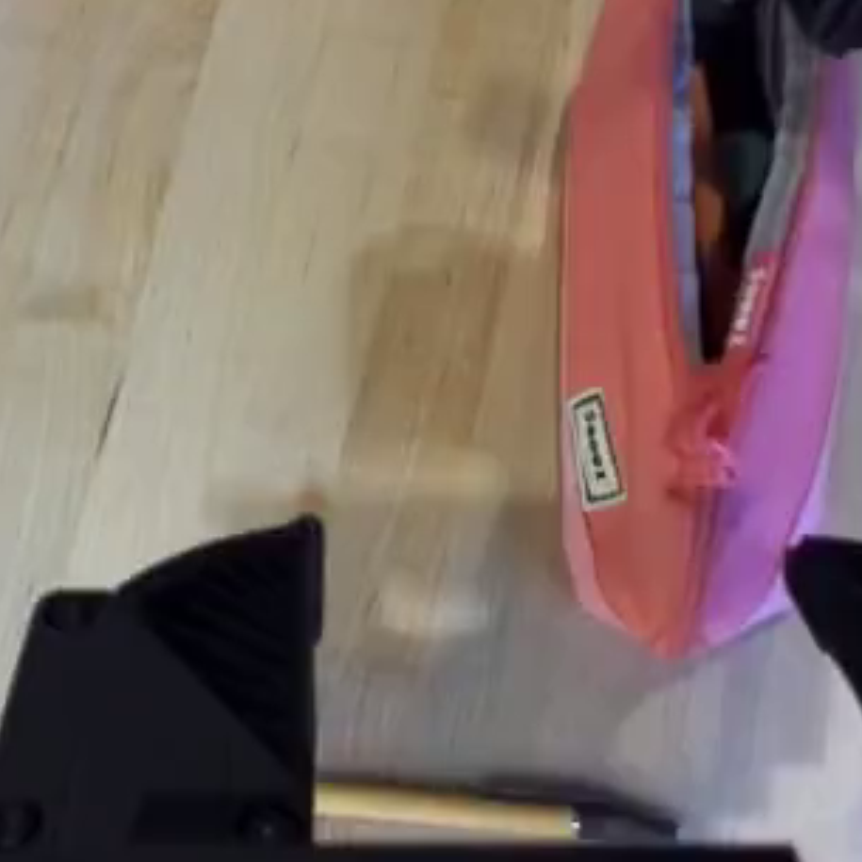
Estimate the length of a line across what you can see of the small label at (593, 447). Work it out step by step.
Physical span ~ 3.4 cm
Opposite edges: (582, 395), (605, 503)
Span in the image = sqrt((605 - 582)**2 + (503 - 395)**2) = 110 px
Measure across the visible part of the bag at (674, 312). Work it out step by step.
Physical span ~ 7.8 cm
Opposite edges: (564, 307), (841, 320)
Span in the image = sqrt((841 - 564)**2 + (320 - 307)**2) = 277 px
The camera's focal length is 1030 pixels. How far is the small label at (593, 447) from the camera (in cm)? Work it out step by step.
Distance = focal length * physical span / span in the image = 1030 * 3.4 / 110 = 31.8 cm
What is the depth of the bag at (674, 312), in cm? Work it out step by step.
Distance = focal length * physical span / span in the image = 1030 * 7.8 / 277 = 29.0 cm
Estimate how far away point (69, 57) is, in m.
0.42
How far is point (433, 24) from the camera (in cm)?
40.1
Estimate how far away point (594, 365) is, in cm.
30.6
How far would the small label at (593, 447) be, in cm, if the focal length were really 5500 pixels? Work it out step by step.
Distance = focal length * physical span / span in the image = 5500 * 3.4 / 110 = 170.0 cm
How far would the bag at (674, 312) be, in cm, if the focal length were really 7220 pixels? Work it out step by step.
Distance = focal length * physical span / span in the image = 7220 * 7.8 / 277 = 203.3 cm
